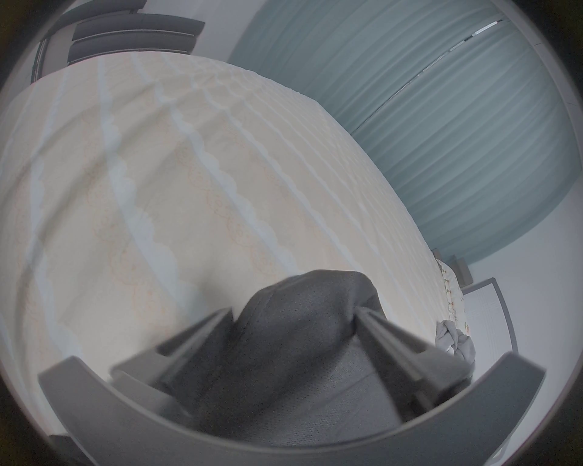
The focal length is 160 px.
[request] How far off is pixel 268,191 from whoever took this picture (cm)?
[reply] 15.4
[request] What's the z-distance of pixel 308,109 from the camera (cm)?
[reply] 51.5
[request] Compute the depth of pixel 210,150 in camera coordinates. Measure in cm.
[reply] 13.2
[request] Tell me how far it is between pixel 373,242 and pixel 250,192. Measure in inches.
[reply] 8.6
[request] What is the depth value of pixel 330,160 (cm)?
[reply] 32.1
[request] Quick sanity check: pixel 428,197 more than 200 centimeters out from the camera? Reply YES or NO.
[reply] NO
